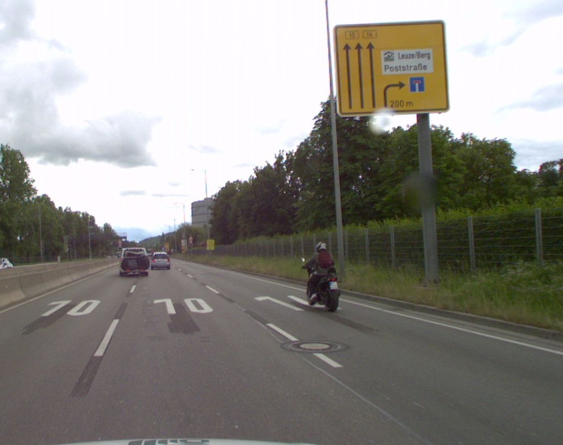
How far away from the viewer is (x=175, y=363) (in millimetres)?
6701

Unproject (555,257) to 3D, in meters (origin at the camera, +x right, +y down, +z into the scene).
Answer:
(6.60, 0.92, 14.74)

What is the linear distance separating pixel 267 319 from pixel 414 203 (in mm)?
30323

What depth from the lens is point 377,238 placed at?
81.5 feet

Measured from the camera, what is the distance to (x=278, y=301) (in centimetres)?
1506

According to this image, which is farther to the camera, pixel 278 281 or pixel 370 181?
pixel 370 181

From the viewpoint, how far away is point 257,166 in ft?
237

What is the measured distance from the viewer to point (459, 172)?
3897 cm

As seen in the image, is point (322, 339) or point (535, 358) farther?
point (322, 339)

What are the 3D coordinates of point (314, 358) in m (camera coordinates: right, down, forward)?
(0.39, 1.87, 7.24)

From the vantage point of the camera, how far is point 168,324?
10267 millimetres

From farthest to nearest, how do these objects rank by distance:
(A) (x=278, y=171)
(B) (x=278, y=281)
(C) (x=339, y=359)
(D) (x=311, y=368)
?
(A) (x=278, y=171), (B) (x=278, y=281), (C) (x=339, y=359), (D) (x=311, y=368)

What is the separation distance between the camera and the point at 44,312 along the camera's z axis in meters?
12.1

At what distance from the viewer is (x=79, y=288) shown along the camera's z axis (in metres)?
20.7

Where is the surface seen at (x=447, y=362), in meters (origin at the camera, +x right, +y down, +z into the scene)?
(2.02, 1.80, 7.14)

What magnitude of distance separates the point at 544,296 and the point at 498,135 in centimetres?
3948

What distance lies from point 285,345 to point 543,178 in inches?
1665

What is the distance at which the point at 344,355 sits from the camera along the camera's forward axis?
731 centimetres

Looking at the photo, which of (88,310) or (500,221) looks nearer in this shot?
(88,310)

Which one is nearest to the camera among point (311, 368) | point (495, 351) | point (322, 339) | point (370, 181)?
point (311, 368)

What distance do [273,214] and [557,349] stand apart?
215ft

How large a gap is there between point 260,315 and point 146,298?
18.8 ft

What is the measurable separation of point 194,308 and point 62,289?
393 inches
